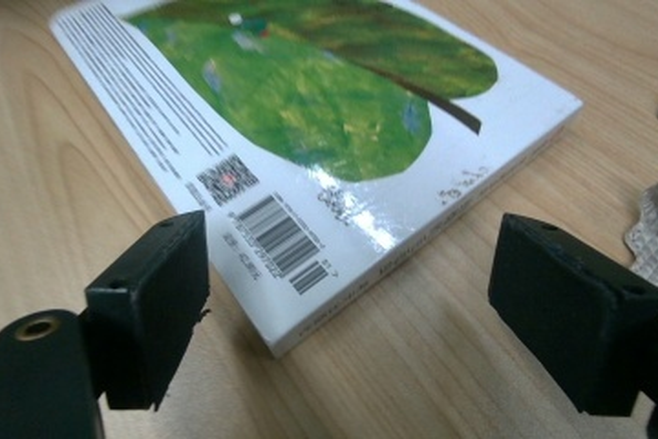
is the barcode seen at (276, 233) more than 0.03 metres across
no
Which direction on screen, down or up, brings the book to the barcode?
down
